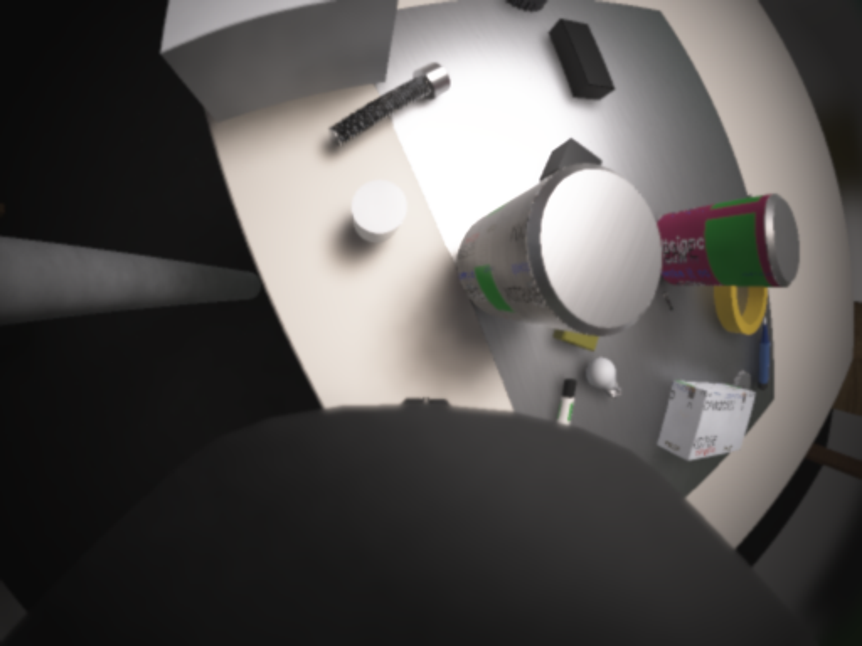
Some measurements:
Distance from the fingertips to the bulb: 16.5 centimeters.
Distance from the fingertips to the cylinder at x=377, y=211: 10.6 centimeters.
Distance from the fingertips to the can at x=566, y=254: 7.8 centimeters.
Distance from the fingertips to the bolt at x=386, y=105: 18.2 centimeters.
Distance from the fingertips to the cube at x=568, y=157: 18.7 centimeters.
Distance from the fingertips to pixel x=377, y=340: 10.0 centimeters.
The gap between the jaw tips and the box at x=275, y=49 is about 19.8 centimeters.
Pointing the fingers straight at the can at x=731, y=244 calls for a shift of 20.7 centimeters to the right and 7.6 centimeters up.
